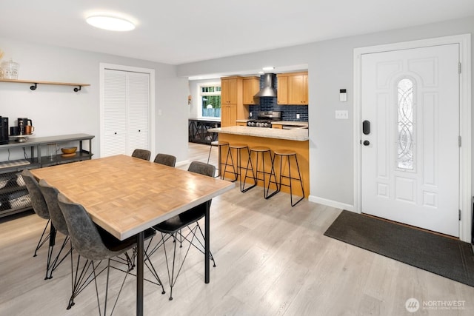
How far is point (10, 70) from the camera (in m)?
3.340
